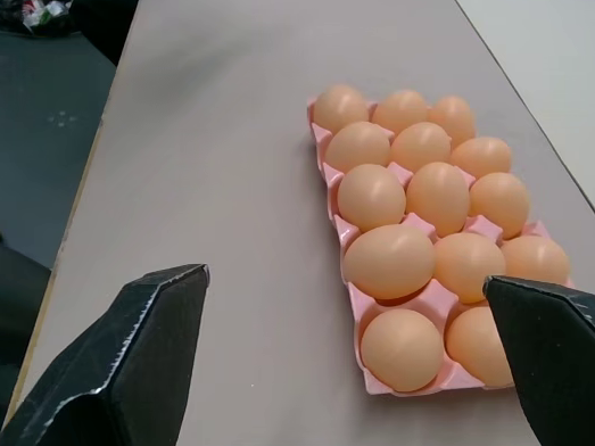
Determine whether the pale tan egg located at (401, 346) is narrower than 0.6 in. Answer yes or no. No.
